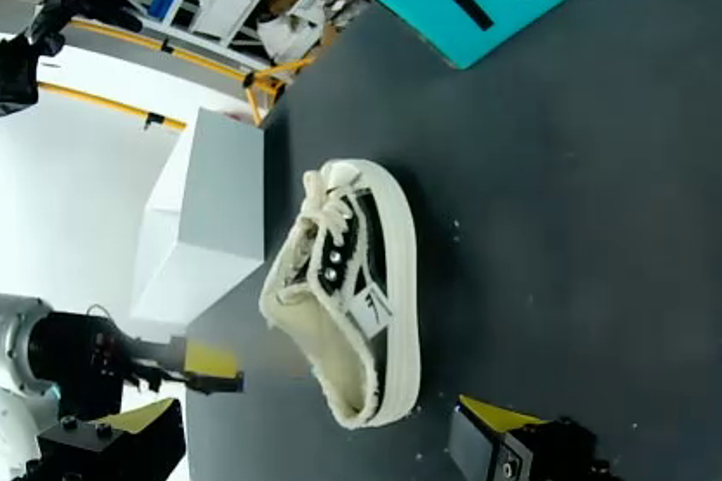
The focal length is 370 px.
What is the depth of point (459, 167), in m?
0.300
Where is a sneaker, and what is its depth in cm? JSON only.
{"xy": [344, 301], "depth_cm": 28.5}
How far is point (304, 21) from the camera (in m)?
2.007
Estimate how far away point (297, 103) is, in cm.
58.7
